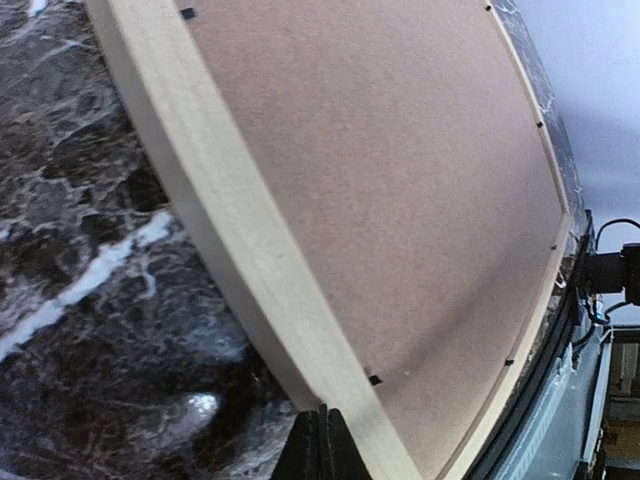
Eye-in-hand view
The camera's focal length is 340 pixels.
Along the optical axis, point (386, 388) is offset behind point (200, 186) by 0.039m.
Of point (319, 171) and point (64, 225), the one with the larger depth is point (319, 171).
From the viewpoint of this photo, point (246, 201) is 0.087m away.
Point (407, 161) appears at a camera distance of 0.141m.
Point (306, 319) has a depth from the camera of 0.093m.
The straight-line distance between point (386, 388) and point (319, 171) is 0.084m.
